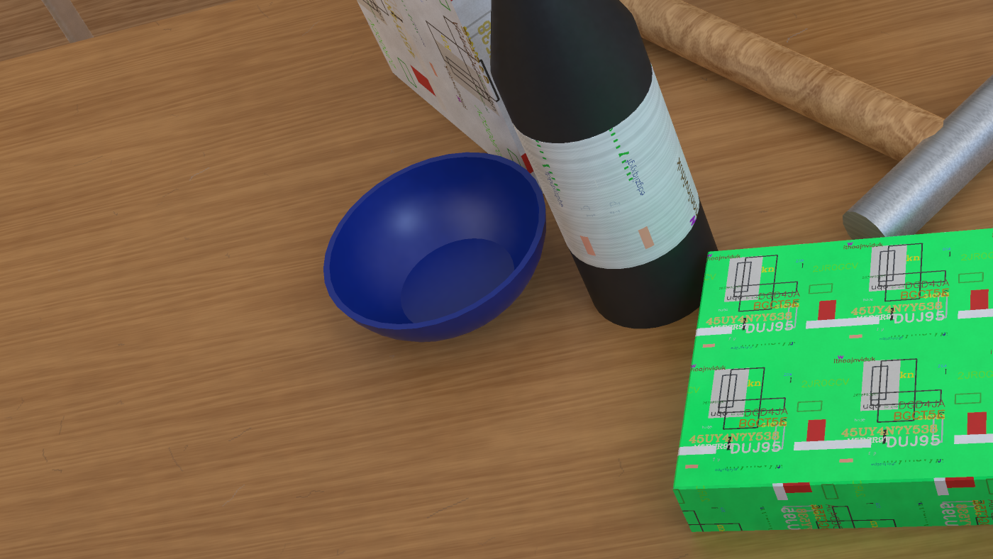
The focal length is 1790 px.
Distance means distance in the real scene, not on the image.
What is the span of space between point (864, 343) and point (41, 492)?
38.8 cm

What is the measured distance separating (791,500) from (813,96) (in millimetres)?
217

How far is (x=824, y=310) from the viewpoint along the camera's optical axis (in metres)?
0.708

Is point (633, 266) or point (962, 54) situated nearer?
point (633, 266)

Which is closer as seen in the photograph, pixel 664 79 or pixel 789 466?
pixel 789 466

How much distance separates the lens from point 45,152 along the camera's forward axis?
1.013m

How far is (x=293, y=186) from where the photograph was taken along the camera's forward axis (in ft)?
3.015

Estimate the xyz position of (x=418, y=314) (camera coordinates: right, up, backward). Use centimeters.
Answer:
(-3.6, -1.6, -82.1)

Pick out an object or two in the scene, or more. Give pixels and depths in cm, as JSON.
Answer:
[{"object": "bowl", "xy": [437, 247], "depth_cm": 84.6}]

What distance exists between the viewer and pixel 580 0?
2.186 feet

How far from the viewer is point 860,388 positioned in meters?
0.677

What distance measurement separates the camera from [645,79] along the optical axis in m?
0.696

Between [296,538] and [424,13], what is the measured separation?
24.4 cm

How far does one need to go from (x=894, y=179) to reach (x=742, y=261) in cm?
7.4

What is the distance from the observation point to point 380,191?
0.840 m

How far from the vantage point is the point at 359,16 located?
3.277 feet

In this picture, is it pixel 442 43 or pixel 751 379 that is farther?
pixel 442 43

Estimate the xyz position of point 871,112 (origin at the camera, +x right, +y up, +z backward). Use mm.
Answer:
(164, 73, -781)
